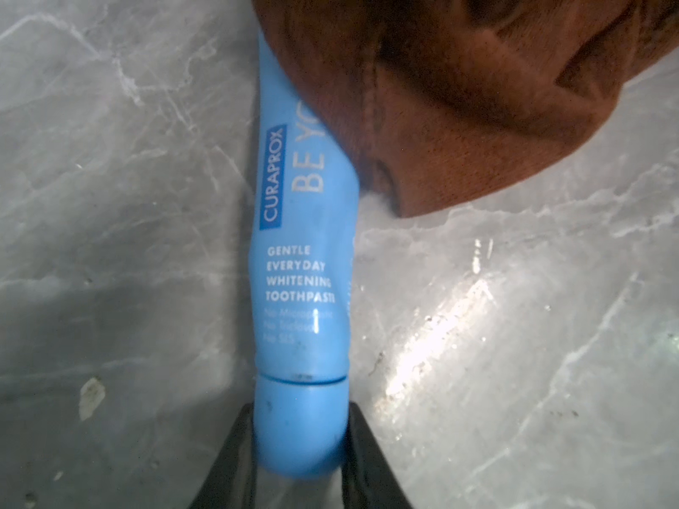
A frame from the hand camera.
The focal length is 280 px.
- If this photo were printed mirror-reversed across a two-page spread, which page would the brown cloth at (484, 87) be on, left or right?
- Left
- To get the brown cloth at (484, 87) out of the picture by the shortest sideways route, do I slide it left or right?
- Right
